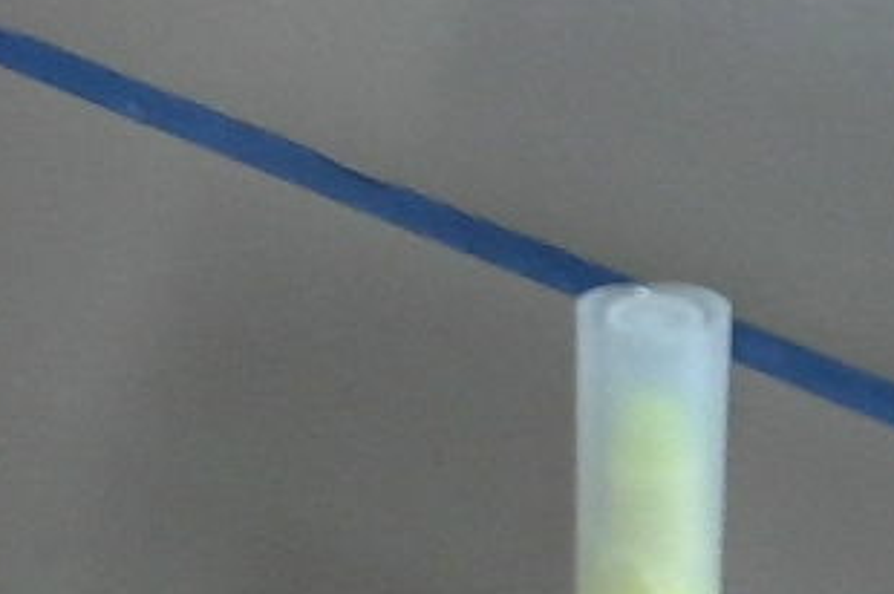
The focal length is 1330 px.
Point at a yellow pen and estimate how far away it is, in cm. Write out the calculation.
Pixel: (650, 581)
Edges: (575, 544), (722, 544)
Span in pixels = 722 - 575 = 147 px
Physical span: about 1.6 cm
Distance = focal length * physical span / span in pixels = 1330 * 1.6 / 147 = 14.5 cm
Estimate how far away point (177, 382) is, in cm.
33.4
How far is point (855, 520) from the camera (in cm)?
32.3
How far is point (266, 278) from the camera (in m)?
0.336
